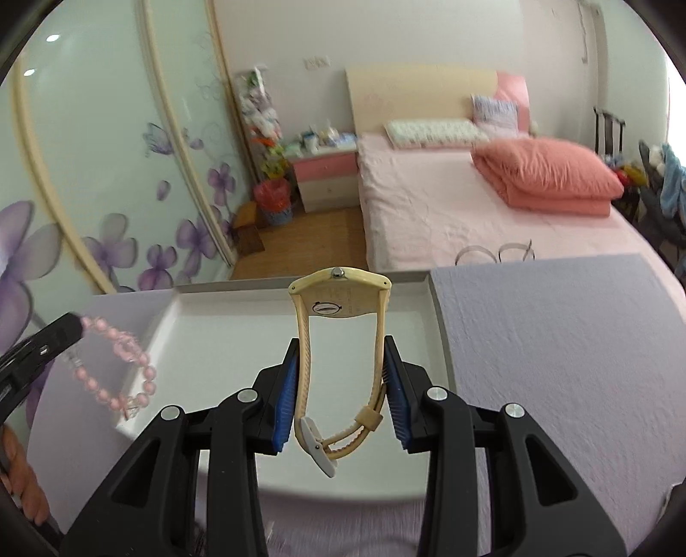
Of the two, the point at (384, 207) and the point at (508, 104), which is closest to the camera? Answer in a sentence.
The closer one is the point at (384, 207).

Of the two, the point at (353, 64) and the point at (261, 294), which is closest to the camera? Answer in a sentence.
The closer one is the point at (261, 294).

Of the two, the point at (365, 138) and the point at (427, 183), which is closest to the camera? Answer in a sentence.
The closer one is the point at (427, 183).

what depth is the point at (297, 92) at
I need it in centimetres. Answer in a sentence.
The point at (297, 92) sits about 160 centimeters away.

